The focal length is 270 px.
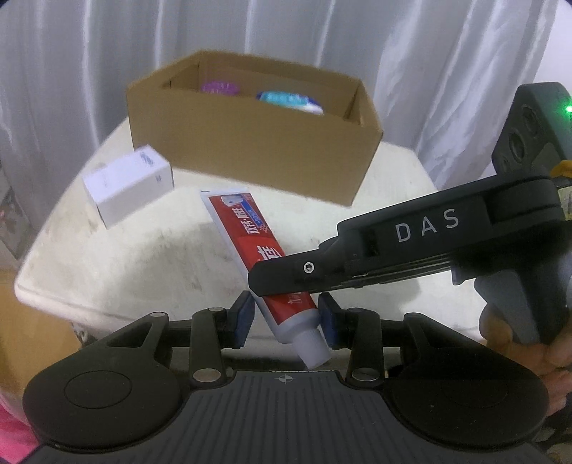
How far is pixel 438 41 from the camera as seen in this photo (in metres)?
0.410

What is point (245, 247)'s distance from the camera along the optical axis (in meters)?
0.153

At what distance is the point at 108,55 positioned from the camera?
0.373m

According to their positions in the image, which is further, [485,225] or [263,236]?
[263,236]

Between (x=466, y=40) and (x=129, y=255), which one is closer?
(x=129, y=255)

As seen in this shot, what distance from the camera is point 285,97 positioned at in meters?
0.375

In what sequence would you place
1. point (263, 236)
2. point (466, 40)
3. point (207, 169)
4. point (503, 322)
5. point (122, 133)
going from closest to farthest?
point (503, 322) < point (263, 236) < point (207, 169) < point (122, 133) < point (466, 40)

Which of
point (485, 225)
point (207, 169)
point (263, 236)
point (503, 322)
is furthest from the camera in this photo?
point (207, 169)

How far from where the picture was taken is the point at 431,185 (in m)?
0.413

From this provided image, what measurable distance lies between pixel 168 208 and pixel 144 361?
0.243 metres

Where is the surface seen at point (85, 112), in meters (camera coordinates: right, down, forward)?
(-0.437, -0.265, 0.422)

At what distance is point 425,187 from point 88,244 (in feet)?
1.580

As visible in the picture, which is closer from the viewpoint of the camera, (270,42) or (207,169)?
(207,169)

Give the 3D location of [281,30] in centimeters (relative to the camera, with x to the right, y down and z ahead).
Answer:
(-1.0, -40.3, 42.1)

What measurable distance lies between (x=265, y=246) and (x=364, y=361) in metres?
0.100

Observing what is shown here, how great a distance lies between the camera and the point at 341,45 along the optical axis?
46.6cm

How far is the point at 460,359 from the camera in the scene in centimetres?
5.9

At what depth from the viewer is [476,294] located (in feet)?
0.882

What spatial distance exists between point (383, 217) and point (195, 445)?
7.6 centimetres

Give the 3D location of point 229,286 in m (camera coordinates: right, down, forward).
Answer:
(-0.050, 0.046, 0.232)

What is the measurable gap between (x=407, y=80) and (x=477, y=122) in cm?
28.7

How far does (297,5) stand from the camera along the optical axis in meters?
0.390

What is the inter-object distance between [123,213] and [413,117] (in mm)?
632
